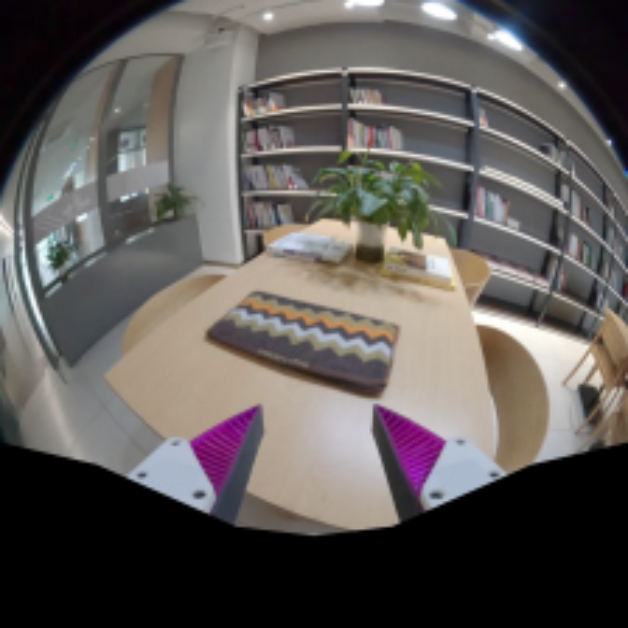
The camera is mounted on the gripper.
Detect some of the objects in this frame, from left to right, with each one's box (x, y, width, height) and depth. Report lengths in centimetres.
1. wooden chair: [123, 275, 101, 78], 63.8 cm
2. green potted plant: [157, 185, 39, 36], 206.5 cm
3. zigzag patterned mat: [207, 292, 191, 100], 39.4 cm
4. wooden chair: [264, 224, 42, 23], 113.7 cm
5. book: [269, 233, 84, 31], 79.2 cm
6. book: [381, 247, 76, 45], 63.7 cm
7. wooden chair: [451, 250, 40, 58], 94.4 cm

